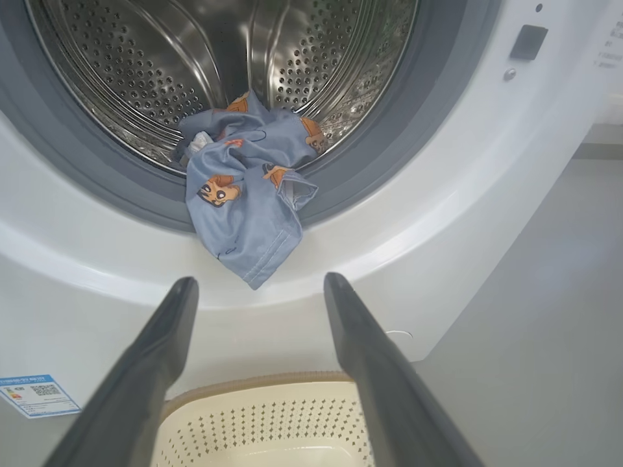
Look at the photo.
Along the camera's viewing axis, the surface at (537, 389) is 55.9 centimeters out.
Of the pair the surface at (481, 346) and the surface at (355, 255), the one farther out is the surface at (481, 346).
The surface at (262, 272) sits 24.9 centimeters from the camera.
